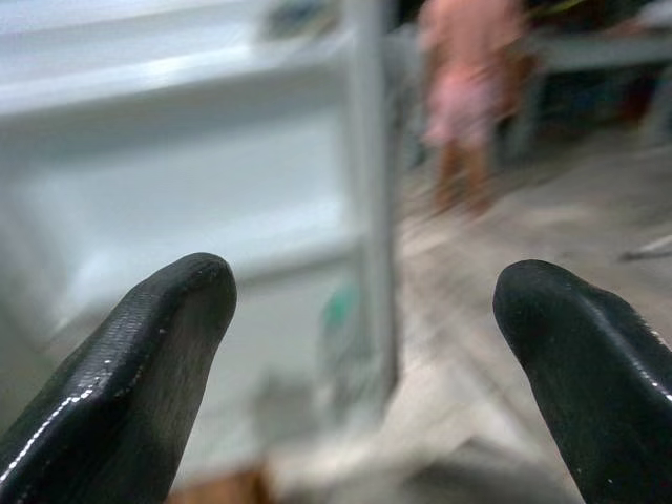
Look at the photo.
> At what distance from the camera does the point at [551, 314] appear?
Depth: 82 mm.
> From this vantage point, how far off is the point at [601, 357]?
Depth: 67 mm.
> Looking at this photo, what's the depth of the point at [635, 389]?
Depth: 61 mm.
